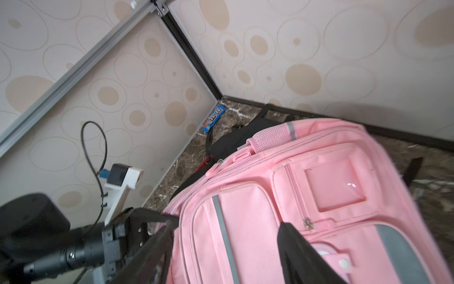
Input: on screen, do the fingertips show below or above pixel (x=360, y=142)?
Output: The fingertips appear below pixel (x=360, y=142) in the photo.
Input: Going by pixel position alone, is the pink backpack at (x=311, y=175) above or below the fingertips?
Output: In the image, the pink backpack at (x=311, y=175) is above the fingertips.
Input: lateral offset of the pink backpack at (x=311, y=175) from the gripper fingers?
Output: Probably 12.3 cm to the right.
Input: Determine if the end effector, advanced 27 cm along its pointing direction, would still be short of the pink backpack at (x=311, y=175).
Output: no
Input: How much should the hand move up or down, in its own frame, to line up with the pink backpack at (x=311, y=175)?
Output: Move 5.7 cm down.
